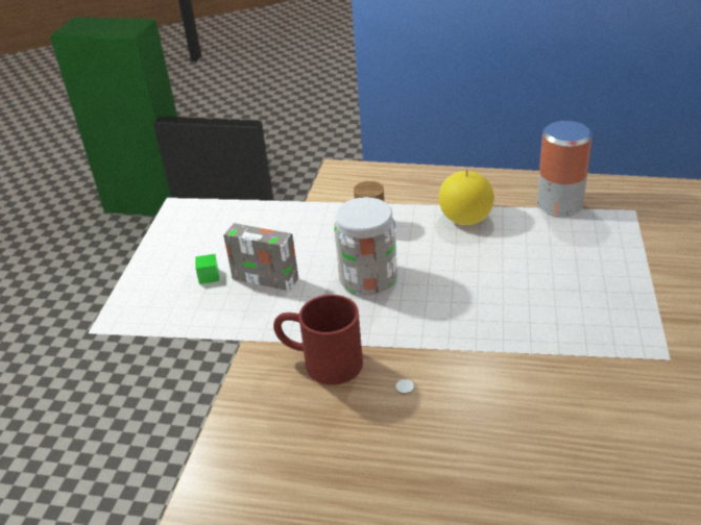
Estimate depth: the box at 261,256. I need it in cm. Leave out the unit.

102.7

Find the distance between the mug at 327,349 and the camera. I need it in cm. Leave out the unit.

87.6

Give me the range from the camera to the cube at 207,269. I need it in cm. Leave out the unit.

105.8

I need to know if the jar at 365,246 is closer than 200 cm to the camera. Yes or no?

Yes.

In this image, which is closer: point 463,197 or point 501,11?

point 463,197

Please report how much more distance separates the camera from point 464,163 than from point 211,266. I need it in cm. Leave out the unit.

55.9

